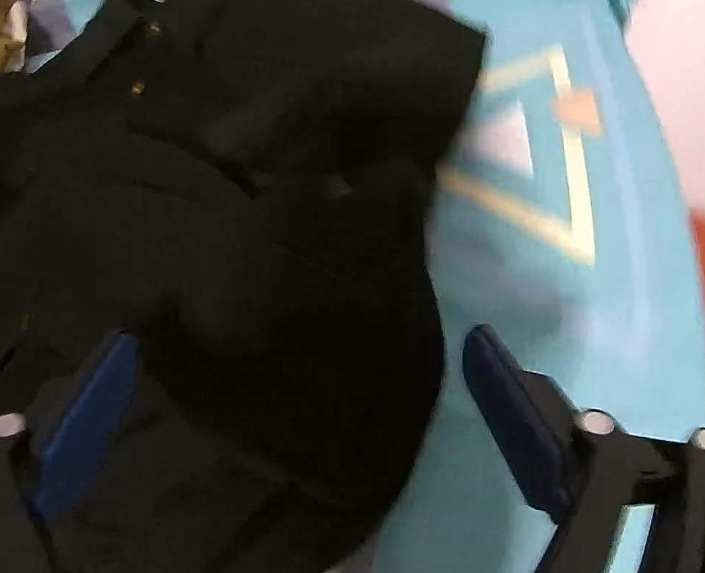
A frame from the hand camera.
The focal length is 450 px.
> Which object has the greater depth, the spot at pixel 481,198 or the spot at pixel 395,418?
spot at pixel 481,198
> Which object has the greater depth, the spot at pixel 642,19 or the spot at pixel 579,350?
spot at pixel 642,19
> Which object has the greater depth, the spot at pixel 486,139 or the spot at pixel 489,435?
spot at pixel 486,139
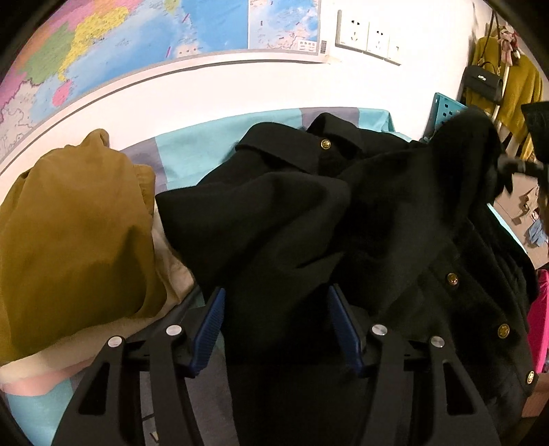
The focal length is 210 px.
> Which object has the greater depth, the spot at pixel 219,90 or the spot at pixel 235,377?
spot at pixel 219,90
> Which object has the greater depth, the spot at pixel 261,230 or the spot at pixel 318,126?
spot at pixel 318,126
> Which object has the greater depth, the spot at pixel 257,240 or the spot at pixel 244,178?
spot at pixel 244,178
